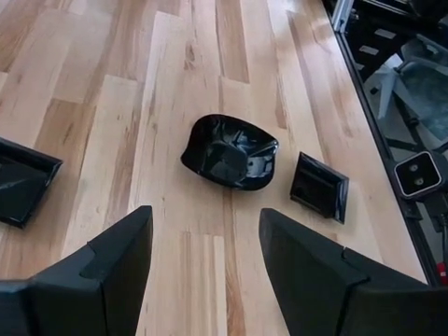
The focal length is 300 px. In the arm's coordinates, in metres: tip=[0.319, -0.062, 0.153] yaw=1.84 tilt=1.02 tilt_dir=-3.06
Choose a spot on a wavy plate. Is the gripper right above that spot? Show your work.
Wavy plate: pixel (230, 151)
Spot straight below the gripper: (142, 310)
Error right in the picture ≈ 0.065 m
Error up in the picture ≈ 0.137 m
Picture right, in the arm's axes = (cos(yaw), sin(yaw)) = (cos(1.84), sin(1.84)) = (-0.266, 0.964)
Picture up, in the arm's axes = (-sin(yaw), cos(yaw)) = (-0.964, -0.266)
Move = error right × picture right + error up × picture up = 0.065 × (-0.266, 0.964) + 0.137 × (-0.964, -0.266) = (-0.149, 0.026) m
Target = tip + move = (0.319, -0.062) + (-0.149, 0.026) = (0.170, -0.036) m
Length of the move = √((-0.149)² + 0.026²) = 0.151 m
Lined up (within 0.02 m)? 0.151 ≥ 0.02, so no
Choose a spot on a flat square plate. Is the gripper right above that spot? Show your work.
Flat square plate: pixel (1, 177)
Spot straight below the gripper: (142, 310)
Error right in the picture ≈ -0.122 m
Error up in the picture ≈ 0.085 m
Picture right, in the arm's axes = (cos(yaw), sin(yaw)) = (cos(1.84), sin(1.84)) = (-0.266, 0.964)
Picture up, in the arm's axes = (-sin(yaw), cos(yaw)) = (-0.964, -0.266)
Move = error right × picture right + error up × picture up = -0.122 × (-0.266, 0.964) + 0.085 × (-0.964, -0.266) = (-0.049, -0.140) m
Target = tip + move = (0.319, -0.062) + (-0.049, -0.140) = (0.270, -0.202) m
Length of the move = √((-0.049)² + (-0.140)²) = 0.148 m
Lined up (within 0.02 m)? 0.148 ≥ 0.02, so no
